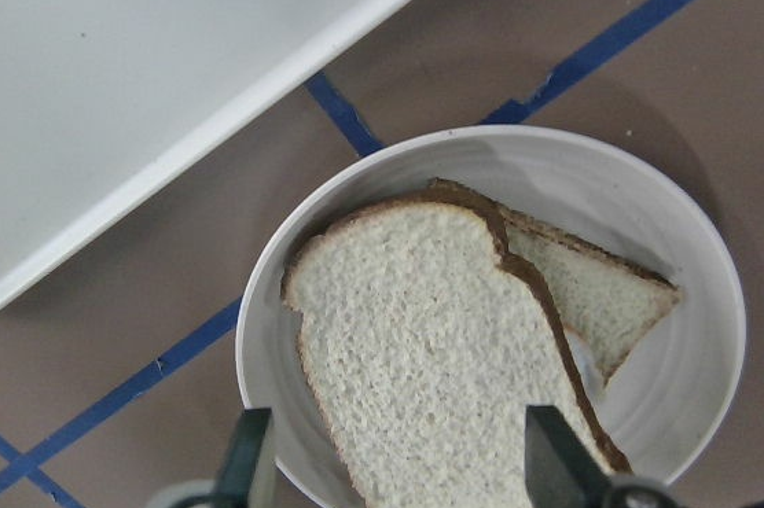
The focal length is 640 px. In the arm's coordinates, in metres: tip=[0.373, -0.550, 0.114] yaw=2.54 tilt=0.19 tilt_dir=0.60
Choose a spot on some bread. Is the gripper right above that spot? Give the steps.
Bread: pixel (432, 338)
Where the gripper would land: (396, 299)
Error right in the picture ≈ 0.014 m
Error up in the picture ≈ -0.015 m
Picture right, in the arm's axes = (cos(yaw), sin(yaw)) = (cos(2.54), sin(2.54)) = (-0.824, 0.566)
Picture up, in the arm's axes = (-sin(yaw), cos(yaw)) = (-0.566, -0.824)
Move = error right · picture right + error up · picture up = 0.014 · (-0.824, 0.566) + (-0.015) · (-0.566, -0.824) = (-0.003, 0.020) m
New position = tip + move = (0.373, -0.550) + (-0.003, 0.020) = (0.370, -0.530) m
Distance to move = √((-0.003)² + 0.020²) = 0.02022 m
Lined up (within 0.02 m)? 0.02022 ≥ 0.02, so no
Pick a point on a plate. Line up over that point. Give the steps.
Plate: pixel (664, 405)
Where the gripper would land: (396, 299)
Error right in the picture ≈ 0.111 m
Error up in the picture ≈ -0.058 m
Picture right, in the arm's axes = (cos(yaw), sin(yaw)) = (cos(2.54), sin(2.54)) = (-0.824, 0.566)
Picture up, in the arm's axes = (-sin(yaw), cos(yaw)) = (-0.566, -0.824)
Move = error right · picture right + error up · picture up = 0.111 · (-0.824, 0.566) + (-0.058) · (-0.566, -0.824) = (-0.059, 0.111) m
New position = tip + move = (0.373, -0.550) + (-0.059, 0.111) = (0.314, -0.439) m
Distance to move = √((-0.059)² + 0.111²) = 0.126 m
Lined up already (within 0.02 m)? 0.126 ≥ 0.02, so no
